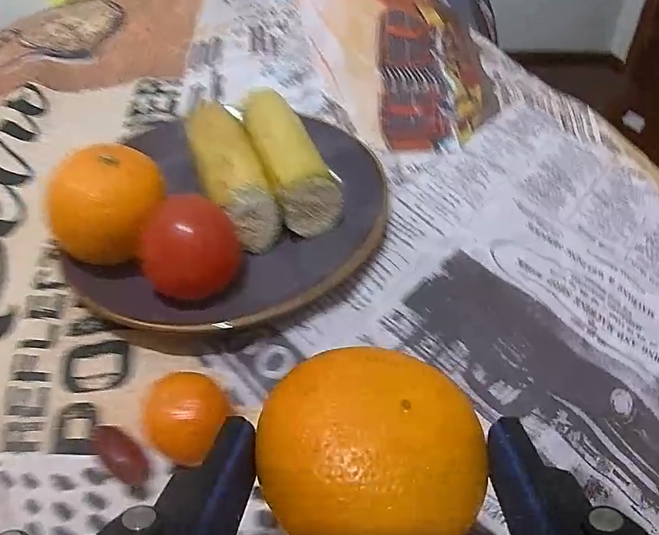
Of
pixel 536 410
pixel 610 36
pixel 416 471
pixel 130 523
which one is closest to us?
pixel 130 523

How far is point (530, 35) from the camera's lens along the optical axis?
1633mm

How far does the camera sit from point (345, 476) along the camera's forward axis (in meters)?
0.095

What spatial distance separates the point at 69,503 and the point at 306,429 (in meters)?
0.133

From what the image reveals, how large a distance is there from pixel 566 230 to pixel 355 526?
0.791 feet

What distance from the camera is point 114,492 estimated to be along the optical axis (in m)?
0.164

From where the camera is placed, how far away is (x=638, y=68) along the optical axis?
1.692 meters

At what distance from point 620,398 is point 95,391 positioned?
9.81 inches

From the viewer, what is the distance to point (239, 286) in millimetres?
232

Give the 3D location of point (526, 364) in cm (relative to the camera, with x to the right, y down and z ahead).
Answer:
(9.4, 4.5, 20.9)

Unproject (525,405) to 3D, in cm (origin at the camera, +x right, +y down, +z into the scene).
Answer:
(8.8, 6.1, 19.4)

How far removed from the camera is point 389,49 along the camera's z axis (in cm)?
41.2

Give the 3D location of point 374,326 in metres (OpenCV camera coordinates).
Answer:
(0.021, 0.028, 0.223)

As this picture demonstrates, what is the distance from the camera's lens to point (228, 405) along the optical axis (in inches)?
6.91

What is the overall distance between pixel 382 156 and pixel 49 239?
222 millimetres

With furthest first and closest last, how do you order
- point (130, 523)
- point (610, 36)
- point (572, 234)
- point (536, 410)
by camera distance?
point (610, 36) > point (572, 234) > point (536, 410) > point (130, 523)

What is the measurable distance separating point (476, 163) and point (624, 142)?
0.187m

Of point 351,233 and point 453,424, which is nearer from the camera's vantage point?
point 453,424

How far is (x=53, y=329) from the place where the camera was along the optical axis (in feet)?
0.715

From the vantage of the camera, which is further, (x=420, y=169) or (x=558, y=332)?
(x=420, y=169)

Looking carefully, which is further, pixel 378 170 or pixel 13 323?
pixel 378 170

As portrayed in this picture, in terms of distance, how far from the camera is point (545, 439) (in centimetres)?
18.1

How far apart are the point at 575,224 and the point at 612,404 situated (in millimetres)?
127
